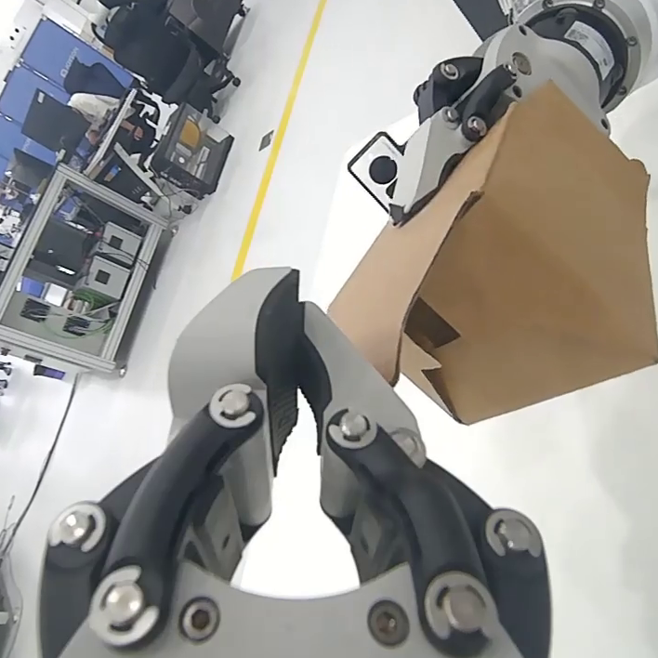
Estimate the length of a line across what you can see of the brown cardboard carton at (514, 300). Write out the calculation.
True size ≈ 13.7 cm
Edges: (422, 389), (647, 174)
Size in the image = sqrt((647 - 422)^2 + (389 - 174)^2) = 311 px
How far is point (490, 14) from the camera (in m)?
1.004
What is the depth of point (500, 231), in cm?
13.7
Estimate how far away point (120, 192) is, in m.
3.325
